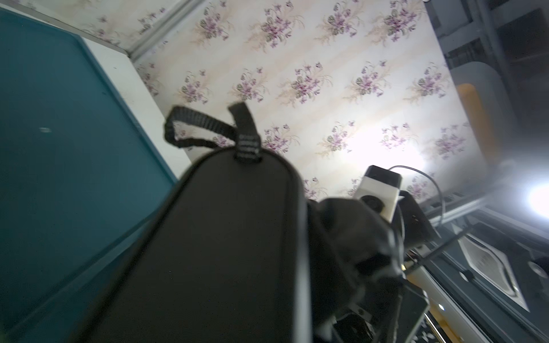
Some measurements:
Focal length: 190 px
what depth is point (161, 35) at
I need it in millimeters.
It's roughly 702mm from the lens.
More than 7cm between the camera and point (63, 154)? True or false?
True
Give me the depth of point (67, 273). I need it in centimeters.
I'd estimate 12.1cm.
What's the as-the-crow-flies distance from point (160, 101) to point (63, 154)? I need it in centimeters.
72.5cm
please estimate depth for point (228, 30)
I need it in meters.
Estimated at 0.704m.
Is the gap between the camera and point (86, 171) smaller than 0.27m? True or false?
True
